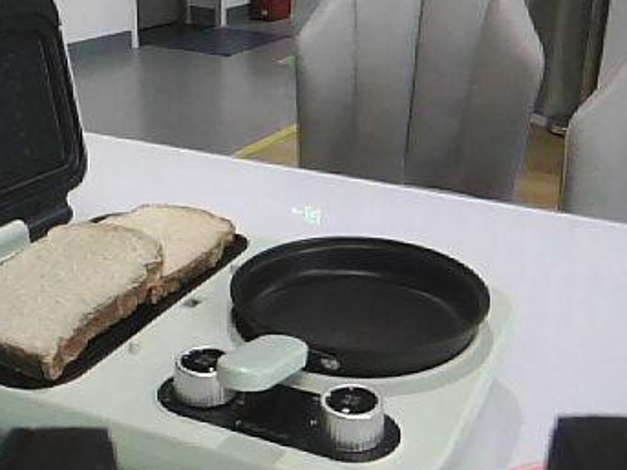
- Find the distance between the spot at pixel [196, 249] and the camera. Use inches. A rough figure will do. Spell it out.
- twenty-five inches
- What's the z-distance of the spot at pixel [331, 17] from the camera in inches? A rough figure will do. Spell it out.
- seventy inches
- Camera distance of the spot at pixel [607, 406] in inches? A rough figure will do. Spell it out.
- twenty-three inches
- Next: the spot at pixel [578, 388] or the spot at pixel [403, 11], which is closer to the camera?
- the spot at pixel [578, 388]
- What is the direct line distance between the spot at pixel [331, 17] and the spot at pixel [201, 266] in inches? A rough figure will do. Spell it out.
- forty-nine inches
- the depth at the spot at pixel [201, 253] in inches? A rough figure will do. Spell it out.
- twenty-five inches
- Range to the spot at pixel [201, 266] in inches? A rough figure will do. Spell it out.
- twenty-four inches
